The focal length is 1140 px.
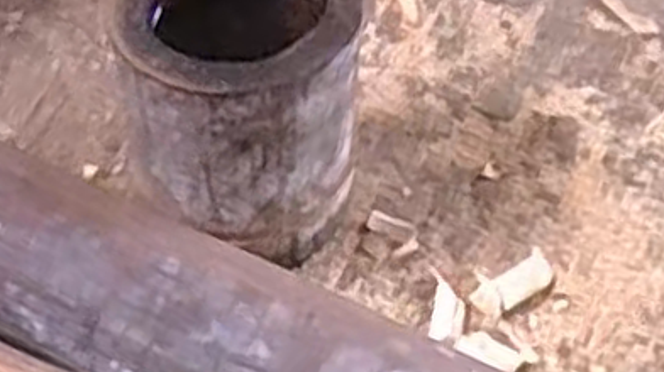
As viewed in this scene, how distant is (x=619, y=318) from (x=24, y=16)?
0.350 metres

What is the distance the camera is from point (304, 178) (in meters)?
0.479

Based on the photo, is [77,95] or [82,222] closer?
[82,222]

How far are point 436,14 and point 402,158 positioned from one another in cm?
8.8

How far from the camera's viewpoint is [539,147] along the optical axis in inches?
22.35

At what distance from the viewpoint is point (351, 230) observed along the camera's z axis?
540 millimetres

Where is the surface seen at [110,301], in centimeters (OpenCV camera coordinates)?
(-8.6, 4.5, 43.8)

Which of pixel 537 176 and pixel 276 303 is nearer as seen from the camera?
pixel 276 303

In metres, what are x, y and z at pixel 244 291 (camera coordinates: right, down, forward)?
(-0.034, 0.041, 0.443)

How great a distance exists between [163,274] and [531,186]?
0.663 feet

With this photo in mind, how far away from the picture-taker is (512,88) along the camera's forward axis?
1.912 feet

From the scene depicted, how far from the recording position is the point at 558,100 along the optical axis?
579 millimetres

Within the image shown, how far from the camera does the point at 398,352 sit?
43.1cm

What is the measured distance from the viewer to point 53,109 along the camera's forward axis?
599 mm

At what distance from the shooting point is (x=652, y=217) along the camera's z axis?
54.6 centimetres

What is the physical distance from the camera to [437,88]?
22.96 inches

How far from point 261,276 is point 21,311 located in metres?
0.098

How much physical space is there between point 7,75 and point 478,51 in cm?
25.0

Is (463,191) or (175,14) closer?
(175,14)

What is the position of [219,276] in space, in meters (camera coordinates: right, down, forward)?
(-0.044, 0.036, 0.447)

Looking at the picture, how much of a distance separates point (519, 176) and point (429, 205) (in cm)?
4.7
